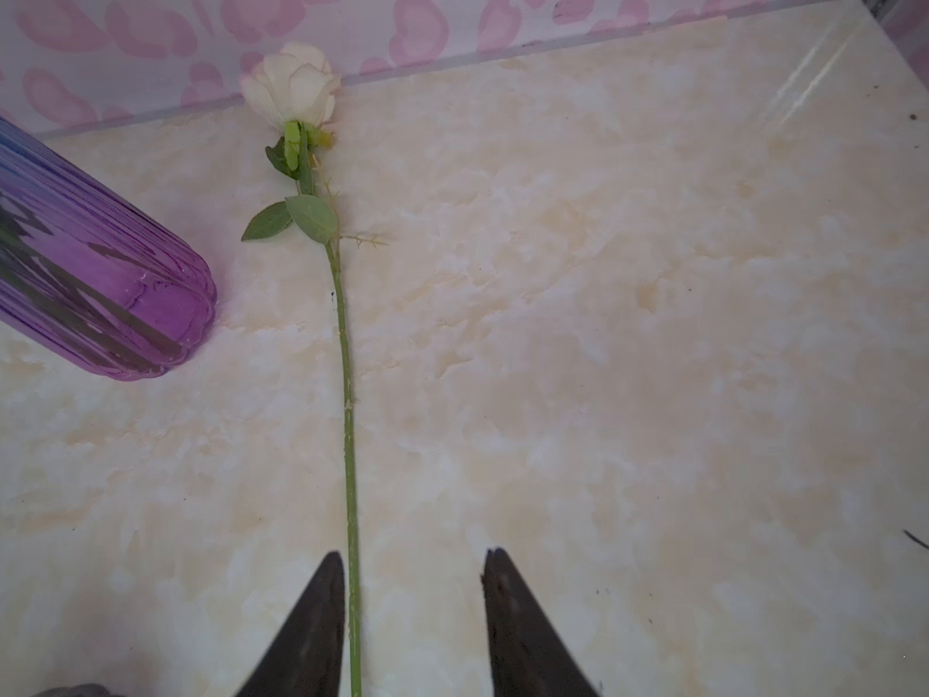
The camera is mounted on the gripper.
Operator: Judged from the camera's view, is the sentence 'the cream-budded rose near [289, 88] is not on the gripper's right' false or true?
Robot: True
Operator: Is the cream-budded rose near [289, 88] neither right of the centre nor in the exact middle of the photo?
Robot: Yes
